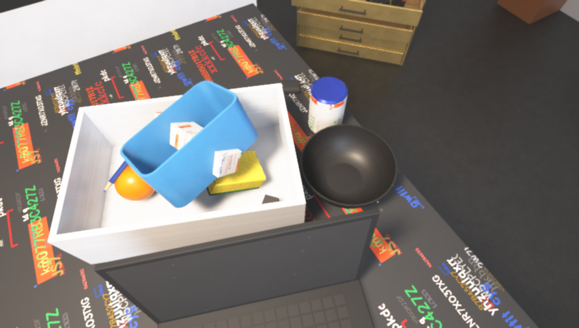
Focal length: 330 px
Between the surface at (193, 77) and the bowl at (348, 166), which is further from where the shot was taken?
That would be the surface at (193, 77).
how far away is the charger at (293, 87) from the camera in this shot
It's 0.769 meters away.
Identify whichever of the bin at (199, 151) and the can at (326, 103) lies farther from the camera.
The can is farther.
Tell me the distance from the camera to the surface at (543, 103).
1.979 meters.
The surface at (71, 119) further away than the surface at (293, 0)? (yes/no)
No.
Report the depth value at the surface at (305, 311).
Roughly 0.520 meters.
What is the distance between the camera and the surface at (198, 162)?
It's roughly 0.493 meters from the lens.
Find out if the surface at (253, 81) is farther than 1 meter from the camera
(yes/no)
No.
